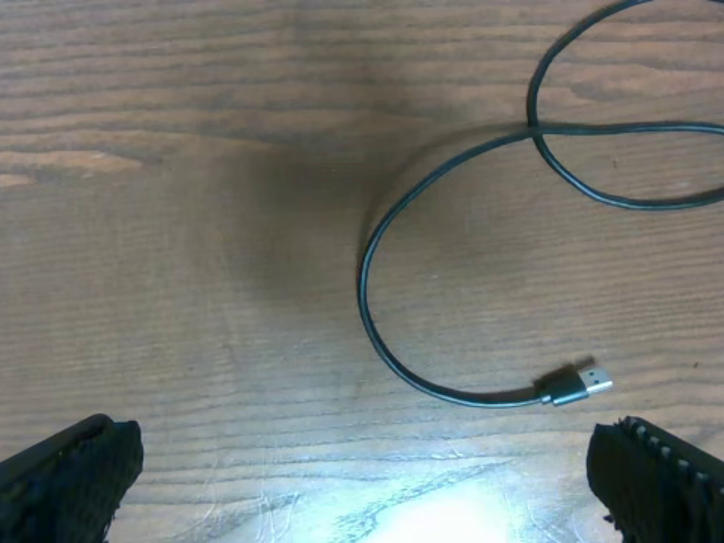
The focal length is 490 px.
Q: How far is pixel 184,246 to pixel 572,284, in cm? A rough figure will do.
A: 21 centimetres.
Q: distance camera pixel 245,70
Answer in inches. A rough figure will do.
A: 11 inches.
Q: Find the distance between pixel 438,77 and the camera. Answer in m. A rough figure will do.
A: 0.27 metres.
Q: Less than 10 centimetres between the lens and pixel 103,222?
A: No.
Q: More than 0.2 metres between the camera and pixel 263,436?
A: Yes.
